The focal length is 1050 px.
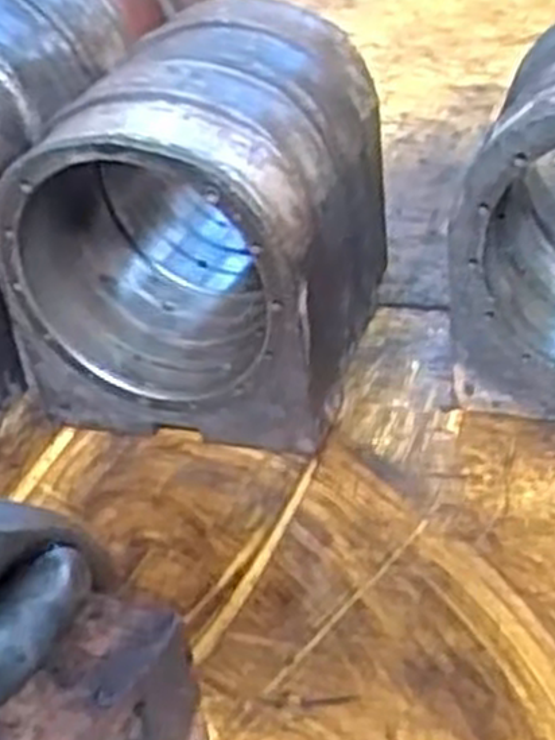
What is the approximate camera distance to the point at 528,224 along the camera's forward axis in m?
0.920

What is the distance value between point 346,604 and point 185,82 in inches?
16.23

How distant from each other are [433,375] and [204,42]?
0.337 meters

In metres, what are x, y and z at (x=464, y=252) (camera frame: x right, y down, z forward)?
(0.142, -0.089, 0.797)

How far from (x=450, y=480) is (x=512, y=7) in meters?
1.279

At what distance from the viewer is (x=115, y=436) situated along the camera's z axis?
2.973 feet

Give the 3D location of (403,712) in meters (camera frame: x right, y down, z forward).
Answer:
(0.077, 0.211, 0.625)

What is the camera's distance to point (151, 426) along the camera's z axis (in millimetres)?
893

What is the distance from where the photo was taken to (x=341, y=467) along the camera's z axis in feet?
2.733

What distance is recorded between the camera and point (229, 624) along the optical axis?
709mm

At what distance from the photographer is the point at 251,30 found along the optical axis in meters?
0.916

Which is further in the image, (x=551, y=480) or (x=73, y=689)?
(x=551, y=480)

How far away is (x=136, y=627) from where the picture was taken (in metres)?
0.387

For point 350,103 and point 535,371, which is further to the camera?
point 350,103

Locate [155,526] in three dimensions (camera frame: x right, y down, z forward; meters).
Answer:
(-0.093, 0.120, 0.803)

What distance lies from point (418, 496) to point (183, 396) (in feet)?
0.685

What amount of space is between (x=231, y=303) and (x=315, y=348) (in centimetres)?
14.2

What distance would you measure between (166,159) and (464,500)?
32.5 centimetres

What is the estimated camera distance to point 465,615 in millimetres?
685

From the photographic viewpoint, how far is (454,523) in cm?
75.7

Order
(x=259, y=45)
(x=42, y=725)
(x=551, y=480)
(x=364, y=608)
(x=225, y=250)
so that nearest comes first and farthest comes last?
(x=42, y=725) → (x=364, y=608) → (x=551, y=480) → (x=259, y=45) → (x=225, y=250)

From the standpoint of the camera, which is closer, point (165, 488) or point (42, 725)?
point (42, 725)

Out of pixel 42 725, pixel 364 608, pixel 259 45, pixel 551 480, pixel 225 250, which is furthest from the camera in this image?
pixel 225 250
